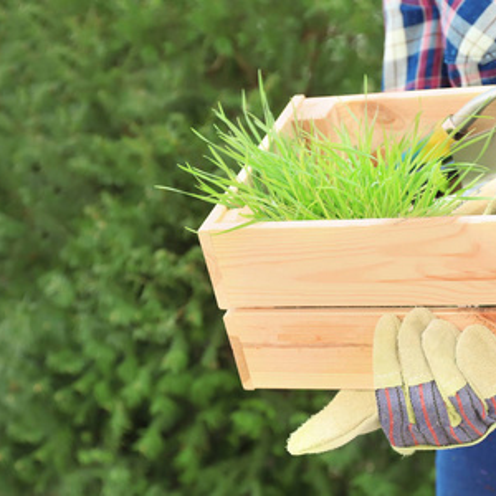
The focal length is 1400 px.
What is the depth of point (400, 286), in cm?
107.5
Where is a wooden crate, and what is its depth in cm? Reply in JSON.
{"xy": [410, 267], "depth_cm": 106.6}
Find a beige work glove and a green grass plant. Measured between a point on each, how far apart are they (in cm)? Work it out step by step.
Beige work glove: pixel (422, 389), depth ≈ 105.5 cm
Green grass plant: pixel (326, 171), depth ≈ 112.7 cm
Gap in the image plane ≈ 18.4 cm
Depth gap = 112.7 - 105.5 = 7.2 cm
Straight-line distance = √(gap in the image plane² + depth gap²) = √(18.4² + 7.2²) = 19.8 cm
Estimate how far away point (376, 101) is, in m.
1.287
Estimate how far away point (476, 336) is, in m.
1.068
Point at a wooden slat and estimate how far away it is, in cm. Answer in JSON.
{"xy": [351, 346], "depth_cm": 111.1}
